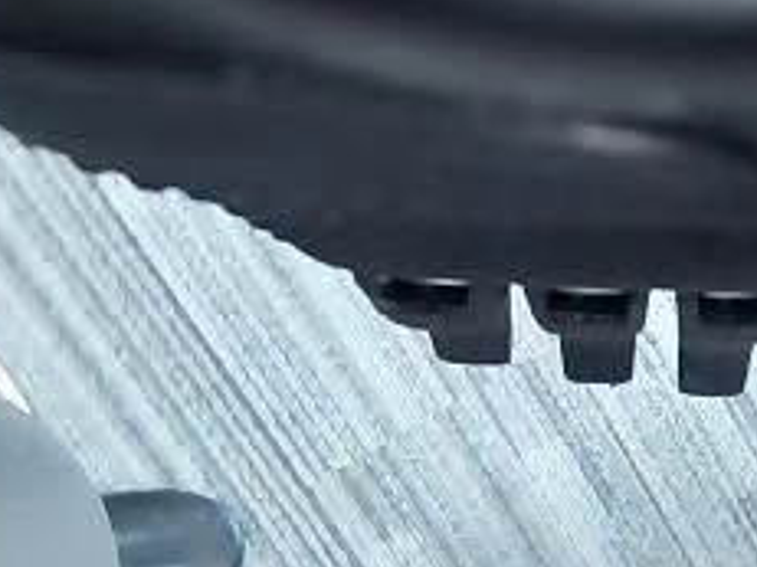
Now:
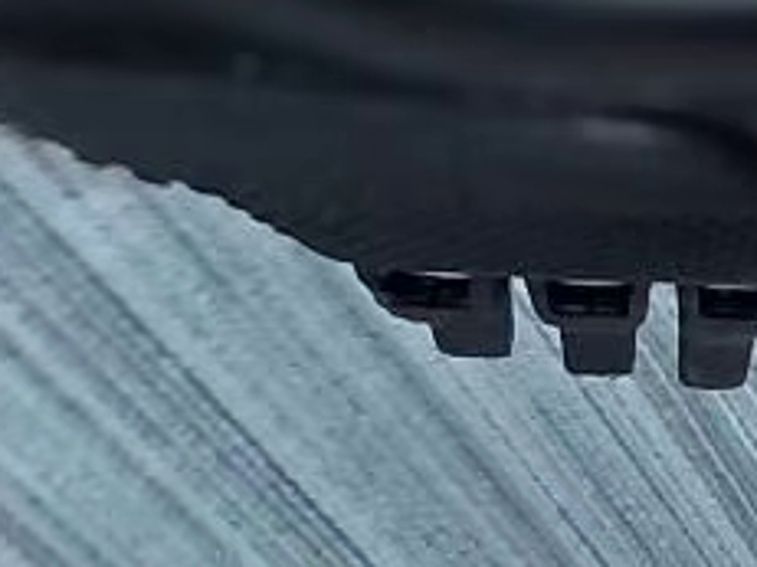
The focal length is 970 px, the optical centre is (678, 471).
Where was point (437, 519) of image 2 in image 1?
out of view
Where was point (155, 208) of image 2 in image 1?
[446, 548]
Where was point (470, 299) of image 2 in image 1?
on the gripper
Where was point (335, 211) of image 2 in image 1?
on the gripper
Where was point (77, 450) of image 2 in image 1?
out of view
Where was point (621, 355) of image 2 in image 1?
on the gripper
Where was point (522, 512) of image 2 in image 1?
out of view
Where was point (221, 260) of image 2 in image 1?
out of view
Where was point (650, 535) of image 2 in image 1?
out of view
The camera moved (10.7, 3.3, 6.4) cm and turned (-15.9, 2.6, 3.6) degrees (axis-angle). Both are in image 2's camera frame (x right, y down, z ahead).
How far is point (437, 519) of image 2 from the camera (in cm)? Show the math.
Same point in image 1: out of view, so can't triangulate
Depth ≈ 62.9 cm
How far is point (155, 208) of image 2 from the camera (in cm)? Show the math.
Same point in image 1: (446, 548)
Lens distortion: small
Corrected for the turn = (446, 548) rotated by (15.9, -2.6, -3.6) degrees = (392, 292)
Shift in x = 392 - 155 = 237 px
Pixels from centre = 392 - 678 = -286 px
Depth = (focal length × move right - pixels from centre × move ahead) / shift = (970 × 10.7 - (-286) × 6.4) / 237 = (10379 - (-1830.4)) / 237 = 12209.4 / 237 = 51.5 cm
